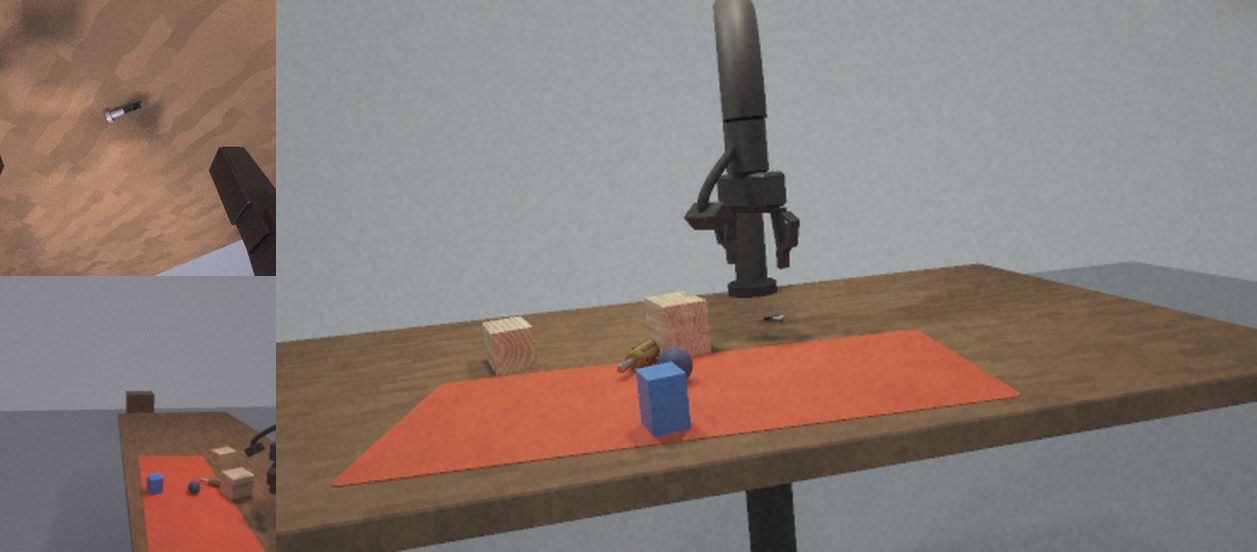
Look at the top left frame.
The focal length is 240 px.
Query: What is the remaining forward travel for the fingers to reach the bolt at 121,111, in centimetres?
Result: about 8.4 centimetres
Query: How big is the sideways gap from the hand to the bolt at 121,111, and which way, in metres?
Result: right: 0.011 metres
